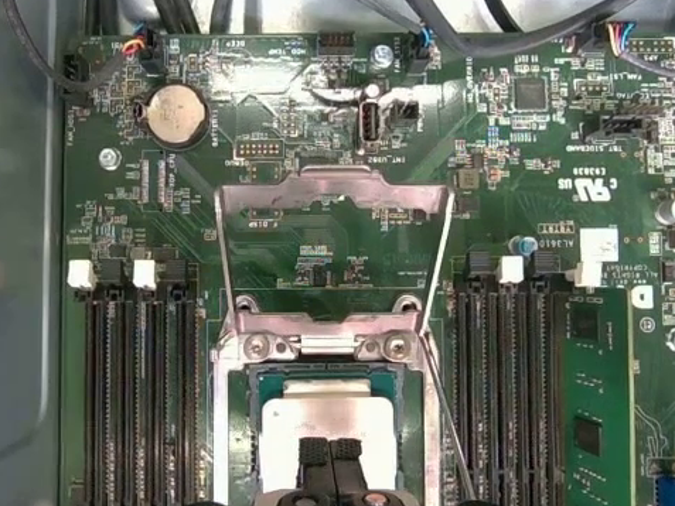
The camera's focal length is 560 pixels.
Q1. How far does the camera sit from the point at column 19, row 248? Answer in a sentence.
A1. Looking through the camera, the point at column 19, row 248 is about 16 centimeters away.

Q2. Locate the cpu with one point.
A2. column 329, row 412

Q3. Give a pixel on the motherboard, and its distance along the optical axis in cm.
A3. column 317, row 112, 19 centimeters

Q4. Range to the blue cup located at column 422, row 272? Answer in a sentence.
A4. There isn't a blue cup in this view.

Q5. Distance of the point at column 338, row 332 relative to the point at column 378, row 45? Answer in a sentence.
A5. Between the point at column 378, row 45 and the point at column 338, row 332, the distance is 10 centimeters.

